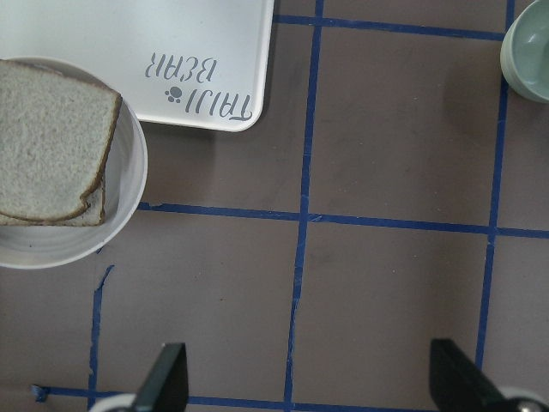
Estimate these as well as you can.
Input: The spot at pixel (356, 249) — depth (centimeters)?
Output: About 49.7 centimeters.
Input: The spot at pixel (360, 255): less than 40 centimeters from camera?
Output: No.
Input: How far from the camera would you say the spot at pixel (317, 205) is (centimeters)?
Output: About 49.4 centimeters.
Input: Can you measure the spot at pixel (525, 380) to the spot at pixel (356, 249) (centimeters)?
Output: About 27.7 centimeters.
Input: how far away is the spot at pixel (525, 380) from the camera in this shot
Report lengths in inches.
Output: About 19.9 inches.
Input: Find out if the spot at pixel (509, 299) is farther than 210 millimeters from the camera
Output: Yes.
